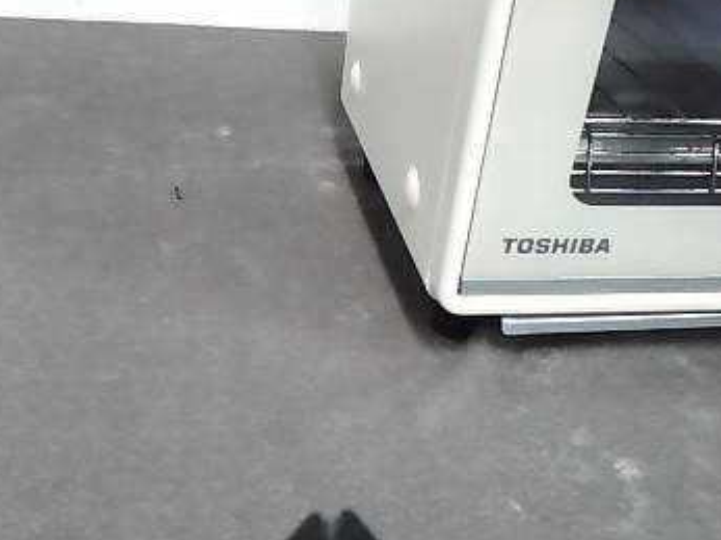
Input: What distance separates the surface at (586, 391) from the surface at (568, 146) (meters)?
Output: about 0.098 m
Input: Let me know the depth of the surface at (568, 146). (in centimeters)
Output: about 32.2 cm
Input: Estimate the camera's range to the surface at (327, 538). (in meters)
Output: about 0.110 m
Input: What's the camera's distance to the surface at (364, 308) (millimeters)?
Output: about 397 mm
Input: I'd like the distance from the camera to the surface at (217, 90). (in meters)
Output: about 0.602 m
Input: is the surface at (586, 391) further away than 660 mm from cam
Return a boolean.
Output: false
